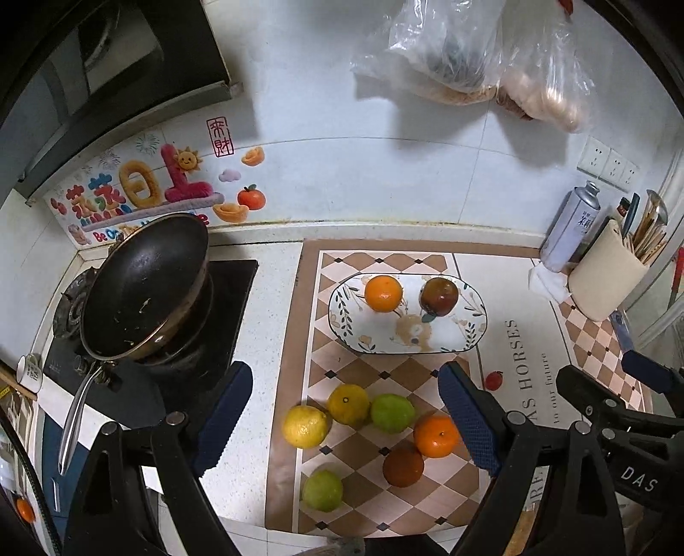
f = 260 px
Imagine a barrier running down the right edge of the frame. Which would be nearer to it sideways, the wok at (145,282) or the dark red apple at (439,296)?
Answer: the dark red apple
From the camera's view, does putting your hand on the left side of the orange at (384,293) and pushing move the orange at (384,293) toward the wok at (145,282)?
Answer: no
